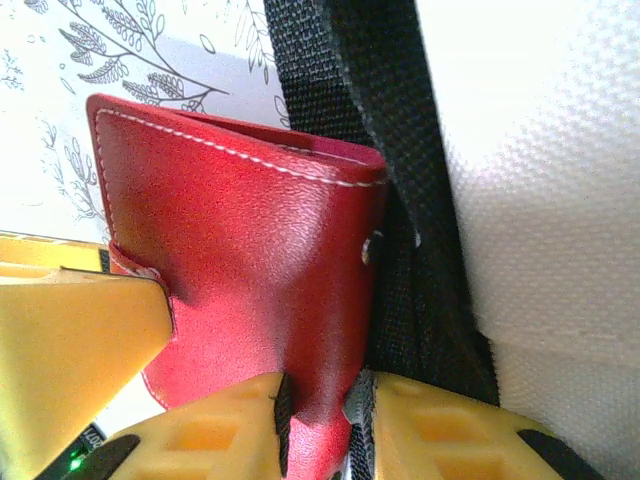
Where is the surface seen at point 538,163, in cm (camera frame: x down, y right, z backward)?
(-0.9, 2.4, -4.3)

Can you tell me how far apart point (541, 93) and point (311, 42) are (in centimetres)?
4.5

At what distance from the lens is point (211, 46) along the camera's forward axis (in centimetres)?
8.8

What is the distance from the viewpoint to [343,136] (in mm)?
75

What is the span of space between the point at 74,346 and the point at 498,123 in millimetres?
77

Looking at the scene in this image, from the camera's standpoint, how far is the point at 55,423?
0.07 m

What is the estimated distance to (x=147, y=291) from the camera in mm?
89

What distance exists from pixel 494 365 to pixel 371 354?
27 millimetres

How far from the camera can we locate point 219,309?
0.297ft

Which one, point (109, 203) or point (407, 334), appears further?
point (109, 203)

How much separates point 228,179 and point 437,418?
58 mm

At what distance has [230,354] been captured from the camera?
0.10 m

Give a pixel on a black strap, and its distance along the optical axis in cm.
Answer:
[401, 150], 5.3 cm

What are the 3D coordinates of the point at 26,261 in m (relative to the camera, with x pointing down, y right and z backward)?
(0.007, -0.091, -0.119)

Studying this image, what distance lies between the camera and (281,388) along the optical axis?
8.0cm

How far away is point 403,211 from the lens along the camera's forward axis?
68 millimetres

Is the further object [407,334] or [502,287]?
[407,334]
